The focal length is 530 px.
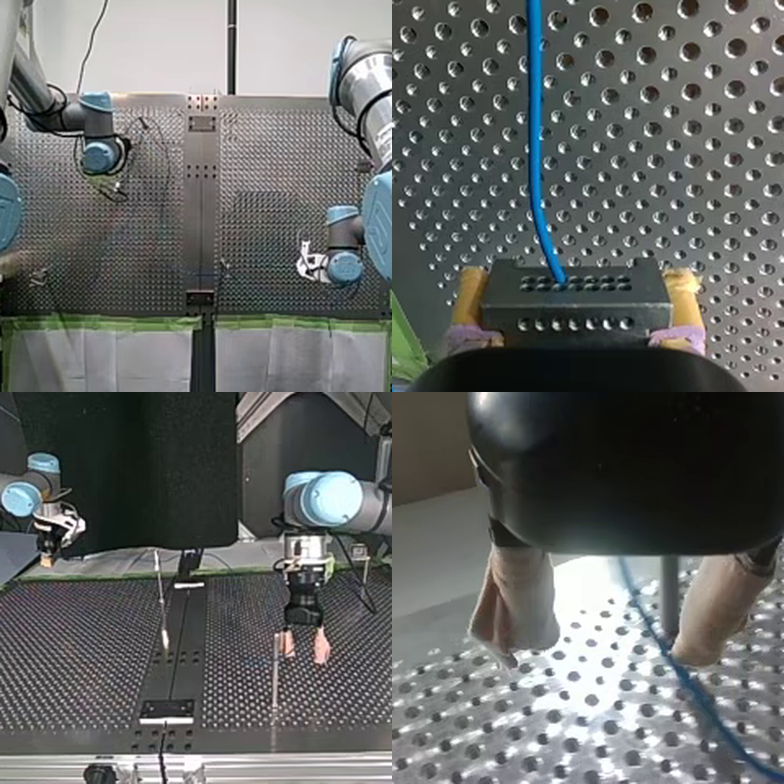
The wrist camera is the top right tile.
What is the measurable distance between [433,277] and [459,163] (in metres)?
0.113

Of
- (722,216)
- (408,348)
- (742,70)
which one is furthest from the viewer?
(408,348)

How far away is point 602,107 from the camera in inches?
10.73

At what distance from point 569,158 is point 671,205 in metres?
0.064

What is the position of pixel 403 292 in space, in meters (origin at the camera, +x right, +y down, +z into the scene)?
(-0.145, 0.076, 0.409)

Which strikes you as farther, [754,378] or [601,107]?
[754,378]

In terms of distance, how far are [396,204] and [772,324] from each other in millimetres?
261

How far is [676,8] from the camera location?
0.235 metres

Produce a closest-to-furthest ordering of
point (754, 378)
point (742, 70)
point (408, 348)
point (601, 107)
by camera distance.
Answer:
point (742, 70)
point (601, 107)
point (754, 378)
point (408, 348)

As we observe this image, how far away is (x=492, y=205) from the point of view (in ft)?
1.087

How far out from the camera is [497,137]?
29.7cm

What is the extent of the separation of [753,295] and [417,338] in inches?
11.13

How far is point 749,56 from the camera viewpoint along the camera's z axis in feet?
0.795

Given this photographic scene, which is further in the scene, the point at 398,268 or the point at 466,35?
the point at 398,268

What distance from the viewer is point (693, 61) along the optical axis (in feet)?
0.816

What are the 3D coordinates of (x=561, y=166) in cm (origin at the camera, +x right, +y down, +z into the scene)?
(-1.6, -1.7, 30.2)

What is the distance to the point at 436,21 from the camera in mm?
261

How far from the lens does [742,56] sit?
243 millimetres

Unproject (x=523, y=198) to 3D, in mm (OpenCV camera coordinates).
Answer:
(-39, 2, 321)

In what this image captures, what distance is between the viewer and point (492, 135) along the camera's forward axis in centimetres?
29.7

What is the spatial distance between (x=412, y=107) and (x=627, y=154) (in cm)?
12.4

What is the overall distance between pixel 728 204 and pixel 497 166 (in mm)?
134

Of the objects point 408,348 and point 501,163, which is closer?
point 501,163
